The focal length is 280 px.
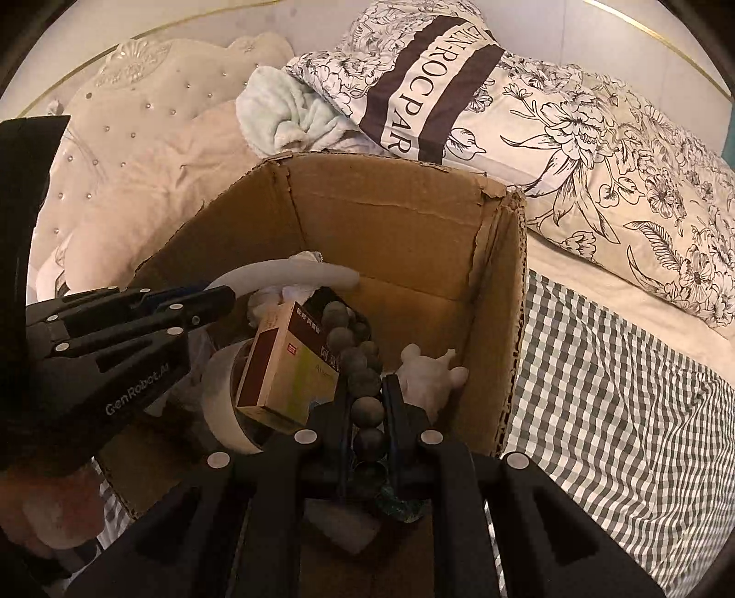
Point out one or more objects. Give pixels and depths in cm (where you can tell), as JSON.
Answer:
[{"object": "open cardboard box", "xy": [395, 216], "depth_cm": 23.7}, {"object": "checked sheet", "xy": [620, 391]}, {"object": "curved white shoehorn-like strip", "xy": [290, 274], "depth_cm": 19.8}, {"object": "white figurine", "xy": [427, 373], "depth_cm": 19.2}, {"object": "floral duvet", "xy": [574, 138], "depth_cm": 24.1}]

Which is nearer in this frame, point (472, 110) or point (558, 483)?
point (558, 483)

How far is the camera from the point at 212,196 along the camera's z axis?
39.4cm

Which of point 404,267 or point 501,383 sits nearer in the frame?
point 501,383

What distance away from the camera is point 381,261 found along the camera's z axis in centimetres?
28.8

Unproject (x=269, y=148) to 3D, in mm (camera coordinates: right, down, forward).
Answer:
(-176, -289, 430)

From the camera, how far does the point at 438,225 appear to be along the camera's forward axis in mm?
223

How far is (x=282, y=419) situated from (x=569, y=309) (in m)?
0.319

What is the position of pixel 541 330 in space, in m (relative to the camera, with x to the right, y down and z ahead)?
(0.187, 0.023, 0.264)

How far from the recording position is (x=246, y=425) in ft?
0.481

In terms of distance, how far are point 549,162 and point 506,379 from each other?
0.310 m

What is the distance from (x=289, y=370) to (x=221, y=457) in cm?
9.5

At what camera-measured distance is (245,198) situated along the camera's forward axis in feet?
0.725

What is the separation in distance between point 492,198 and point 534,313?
0.526ft

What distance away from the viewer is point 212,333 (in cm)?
22.7

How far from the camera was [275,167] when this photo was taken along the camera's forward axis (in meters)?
0.233

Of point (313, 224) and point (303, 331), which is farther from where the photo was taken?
point (313, 224)

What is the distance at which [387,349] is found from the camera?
26.7cm
